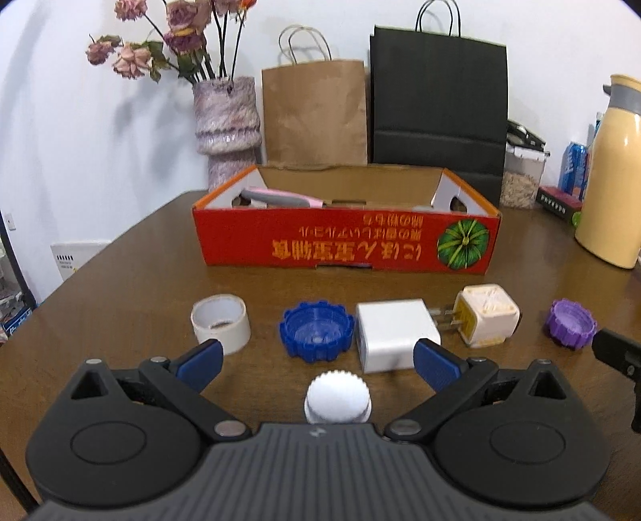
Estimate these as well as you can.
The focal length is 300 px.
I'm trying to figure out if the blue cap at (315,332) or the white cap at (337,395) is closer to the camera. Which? the white cap
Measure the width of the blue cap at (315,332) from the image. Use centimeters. 5.1 centimeters
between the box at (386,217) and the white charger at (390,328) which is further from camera the box
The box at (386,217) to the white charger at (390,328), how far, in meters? 0.122 meters
